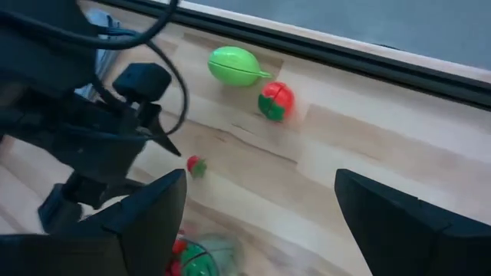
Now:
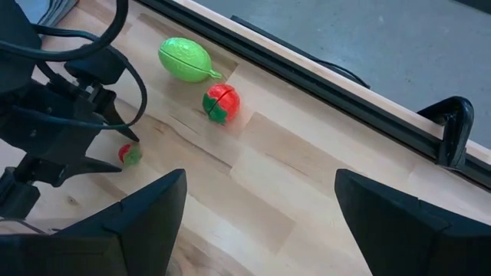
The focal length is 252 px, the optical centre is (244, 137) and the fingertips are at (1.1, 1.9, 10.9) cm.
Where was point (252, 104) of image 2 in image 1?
[306, 96]
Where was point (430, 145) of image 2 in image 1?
out of view
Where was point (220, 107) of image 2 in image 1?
[277, 105]
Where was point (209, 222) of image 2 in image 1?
[284, 221]
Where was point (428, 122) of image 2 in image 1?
out of view
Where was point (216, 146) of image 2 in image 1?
[279, 144]
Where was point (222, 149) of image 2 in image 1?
[284, 146]
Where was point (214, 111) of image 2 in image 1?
[272, 110]
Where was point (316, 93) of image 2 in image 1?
[369, 72]
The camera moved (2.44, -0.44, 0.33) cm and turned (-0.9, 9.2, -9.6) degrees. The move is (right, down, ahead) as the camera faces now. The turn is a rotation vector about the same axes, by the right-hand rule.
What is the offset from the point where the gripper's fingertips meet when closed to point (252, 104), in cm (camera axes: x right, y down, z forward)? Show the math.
In image 1: (306, 96)
Lens distortion: small
Without the rotation = (306, 96) rotated by (0.9, -9.2, 9.6) degrees = (271, 100)
Shift in x = 271 - 252 = 19 px
Pixels from centre = 271 - 244 = 27 px
Depth = (focal length * move right - pixels from centre * move ahead) / shift = (252 * 2.44 - 27 * 0.33) / 19 = (614.88 - 8.91) / 19 = 605.97 / 19 = 31.9 cm
Right of the camera = (x - centre x) * depth / focal length = (252 - 244) * 31.9 / 252 = 1.0 cm
Down from the camera = (y - centre y) * depth / focal length = (104 - 137) * 31.9 / 252 = -4.2 cm
Offset = (right, down, depth) - fingertips = (1.0, -4.2, 31.9) - (1.1, 1.9, 10.9) = (-0.1, -6.1, 21.0) cm
If I closed now, would that point be between the fingertips? no
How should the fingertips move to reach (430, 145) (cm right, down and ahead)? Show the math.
In image 1: out of view, so can't triangulate
Depth ~ 27.2 cm
Right of the camera ~ 20.5 cm
Down from the camera ~ 0.9 cm
Offset = (right, down, depth) - fingertips = (20.5, 0.9, 27.2) - (1.1, 1.9, 10.9) = (19.4, -1.0, 16.3) cm
If I closed now, would that point be between the fingertips? no
